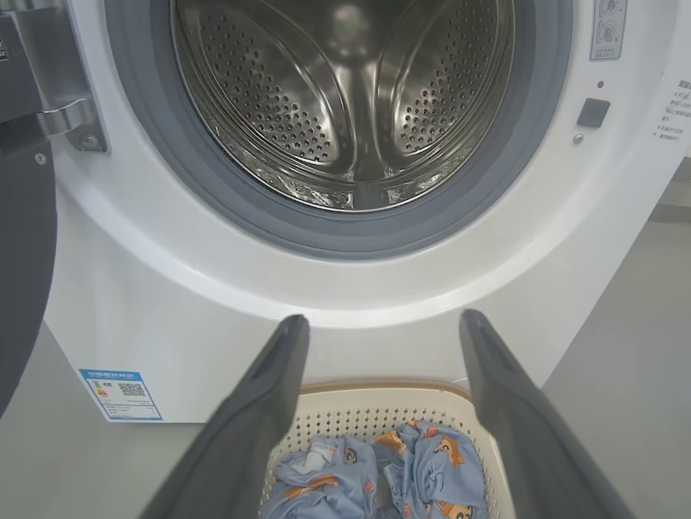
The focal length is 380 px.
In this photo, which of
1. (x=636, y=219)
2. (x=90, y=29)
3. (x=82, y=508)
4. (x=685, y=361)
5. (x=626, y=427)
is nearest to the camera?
(x=90, y=29)

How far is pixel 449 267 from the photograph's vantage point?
391 millimetres

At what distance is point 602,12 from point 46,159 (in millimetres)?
399

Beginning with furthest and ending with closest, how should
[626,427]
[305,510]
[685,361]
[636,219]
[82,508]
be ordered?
[685,361]
[626,427]
[82,508]
[305,510]
[636,219]

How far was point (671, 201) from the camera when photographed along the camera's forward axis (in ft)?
3.741

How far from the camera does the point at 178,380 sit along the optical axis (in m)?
0.469

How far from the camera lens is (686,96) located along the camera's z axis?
269 millimetres

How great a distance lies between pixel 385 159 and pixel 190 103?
390mm

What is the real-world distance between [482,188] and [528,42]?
0.396ft

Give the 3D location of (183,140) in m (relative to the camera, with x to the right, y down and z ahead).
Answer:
(-0.124, -0.091, 0.310)

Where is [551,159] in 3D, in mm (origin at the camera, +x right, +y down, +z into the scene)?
(182, -89, 319)

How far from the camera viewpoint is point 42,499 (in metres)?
0.470

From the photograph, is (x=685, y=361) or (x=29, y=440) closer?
(x=29, y=440)

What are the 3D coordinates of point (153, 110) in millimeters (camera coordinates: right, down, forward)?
(-139, -108, 295)

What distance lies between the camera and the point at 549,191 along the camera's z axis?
0.335 m

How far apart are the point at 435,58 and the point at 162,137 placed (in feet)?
1.321

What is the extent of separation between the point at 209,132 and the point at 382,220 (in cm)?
16.9

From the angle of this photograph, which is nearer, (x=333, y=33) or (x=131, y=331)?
(x=131, y=331)

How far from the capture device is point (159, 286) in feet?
1.259

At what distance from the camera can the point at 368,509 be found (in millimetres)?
405

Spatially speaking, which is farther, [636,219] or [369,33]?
[369,33]

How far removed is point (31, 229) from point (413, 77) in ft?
1.602

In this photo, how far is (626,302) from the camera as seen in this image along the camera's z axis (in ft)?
2.700
